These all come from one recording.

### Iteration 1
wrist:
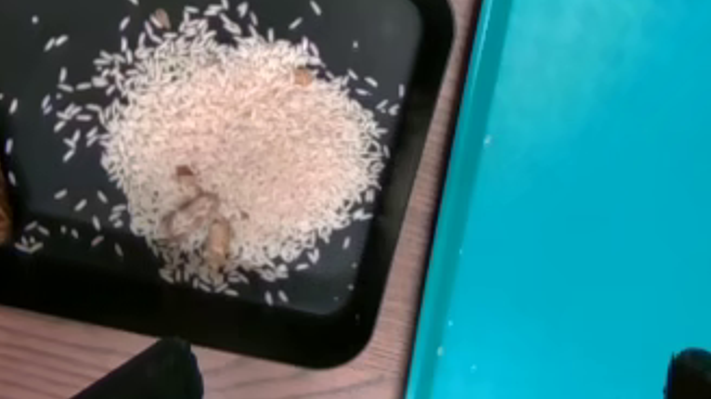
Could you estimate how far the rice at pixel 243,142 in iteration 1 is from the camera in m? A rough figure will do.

approx. 0.35 m

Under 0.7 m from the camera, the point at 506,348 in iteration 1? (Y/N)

Y


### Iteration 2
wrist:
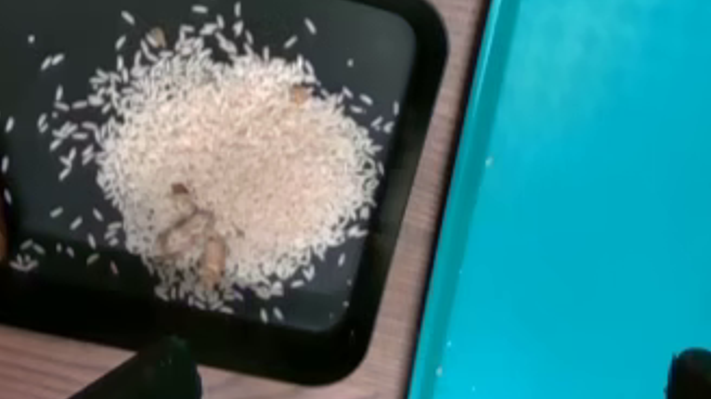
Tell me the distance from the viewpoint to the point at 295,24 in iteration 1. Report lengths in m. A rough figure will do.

approx. 0.33 m

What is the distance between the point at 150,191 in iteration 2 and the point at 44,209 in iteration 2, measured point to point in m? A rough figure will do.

approx. 0.05 m

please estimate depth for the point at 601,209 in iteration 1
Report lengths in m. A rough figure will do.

approx. 0.36 m

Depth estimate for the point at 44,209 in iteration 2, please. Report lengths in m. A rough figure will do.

approx. 0.35 m

